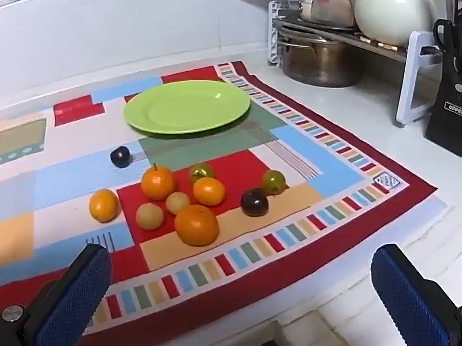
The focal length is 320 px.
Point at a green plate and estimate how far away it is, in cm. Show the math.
Pixel: (179, 108)
Edge pixels: (123, 113), (249, 101)
Size in the image = √((249 - 123)² + (113 - 101)²) = 127 px
True size ≈ 21.9 cm
Distance = focal length · true size / size in the image = 320 · 21.9 / 127 = 55.2 cm
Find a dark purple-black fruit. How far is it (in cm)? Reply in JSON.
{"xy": [252, 202], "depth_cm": 31.9}
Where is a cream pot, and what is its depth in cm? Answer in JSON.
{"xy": [395, 4], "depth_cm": 42.9}
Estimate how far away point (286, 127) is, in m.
0.499
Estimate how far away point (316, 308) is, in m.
0.232
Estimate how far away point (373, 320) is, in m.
0.217
